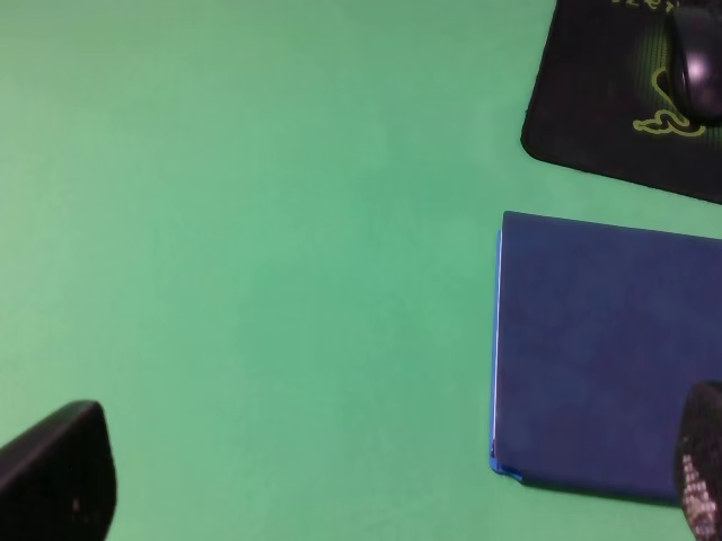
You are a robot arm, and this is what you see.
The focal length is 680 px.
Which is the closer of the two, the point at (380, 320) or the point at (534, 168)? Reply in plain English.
The point at (380, 320) is nearer.

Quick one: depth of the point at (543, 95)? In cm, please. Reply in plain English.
It's about 49 centimeters away.

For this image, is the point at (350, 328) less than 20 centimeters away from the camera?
No.

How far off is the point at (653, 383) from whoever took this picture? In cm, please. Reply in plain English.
Its depth is about 37 centimeters.

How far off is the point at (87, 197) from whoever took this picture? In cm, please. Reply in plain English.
Looks like 44 centimeters.

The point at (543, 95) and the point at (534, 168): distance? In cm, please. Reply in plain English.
I'd say 7 centimeters.

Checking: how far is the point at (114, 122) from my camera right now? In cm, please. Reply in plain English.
Approximately 47 centimeters.

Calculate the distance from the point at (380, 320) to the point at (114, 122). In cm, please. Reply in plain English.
~23 centimeters

